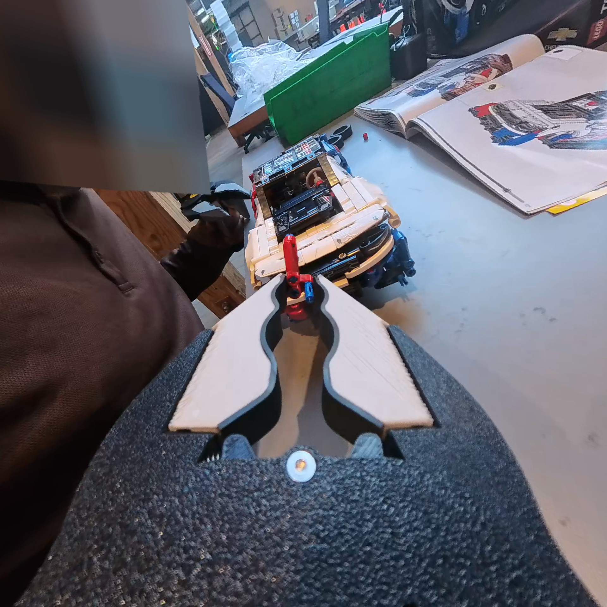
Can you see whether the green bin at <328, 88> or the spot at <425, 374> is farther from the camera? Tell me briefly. The green bin at <328, 88> is farther.
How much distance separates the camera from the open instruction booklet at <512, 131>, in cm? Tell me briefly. That's 26.8cm.
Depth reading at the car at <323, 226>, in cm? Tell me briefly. Its depth is about 19.1cm.
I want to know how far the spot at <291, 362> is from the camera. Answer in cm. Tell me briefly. I'd say 21.3cm.
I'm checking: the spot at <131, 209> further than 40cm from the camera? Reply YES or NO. YES.
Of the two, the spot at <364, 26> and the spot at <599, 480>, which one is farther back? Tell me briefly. The spot at <364, 26> is more distant.
